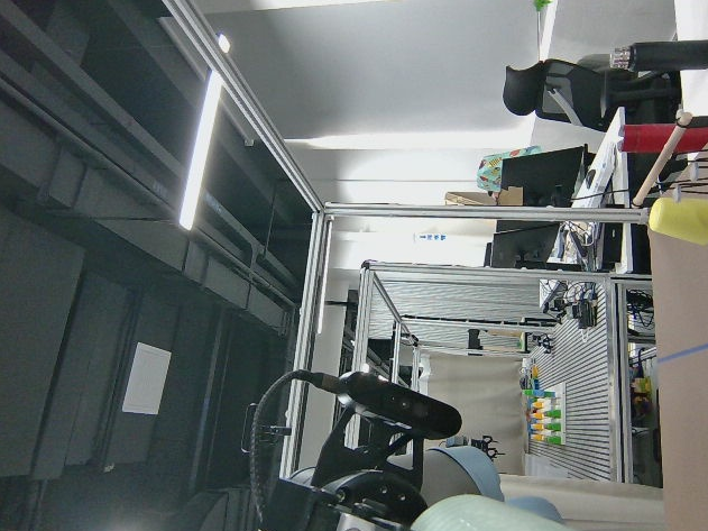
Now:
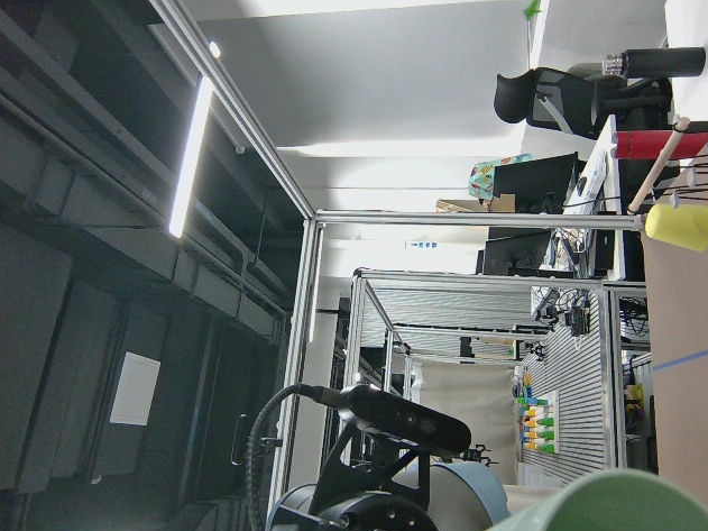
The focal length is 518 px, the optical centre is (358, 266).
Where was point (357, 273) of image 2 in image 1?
[365, 265]
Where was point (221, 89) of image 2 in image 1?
[230, 83]
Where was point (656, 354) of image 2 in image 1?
[661, 347]
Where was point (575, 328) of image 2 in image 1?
[582, 321]
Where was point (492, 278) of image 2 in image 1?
[500, 271]
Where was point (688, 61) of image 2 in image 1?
[696, 54]
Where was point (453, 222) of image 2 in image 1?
[462, 215]
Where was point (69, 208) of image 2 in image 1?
[81, 200]
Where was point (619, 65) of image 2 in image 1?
[627, 58]
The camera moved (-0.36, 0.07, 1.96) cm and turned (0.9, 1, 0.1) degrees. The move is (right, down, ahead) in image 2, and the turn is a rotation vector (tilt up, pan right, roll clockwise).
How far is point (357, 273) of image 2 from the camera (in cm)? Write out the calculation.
Same point in image 1: (365, 265)
Lens distortion: small
Without the rotation = (365, 265) rotated by (-0.9, -1, -0.1) degrees = (356, 273)
Disparity in x = 356 − 357 = -1 px, too small to triangulate
Depth ≈ 215.0 cm
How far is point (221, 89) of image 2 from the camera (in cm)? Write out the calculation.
Same point in image 1: (230, 83)
Lens distortion: small
Without the rotation = (230, 83) rotated by (-0.9, -1, -0.1) degrees = (221, 92)
Disparity in y = 92 − 89 = 3 px, too small to triangulate
Depth ≈ 92.3 cm
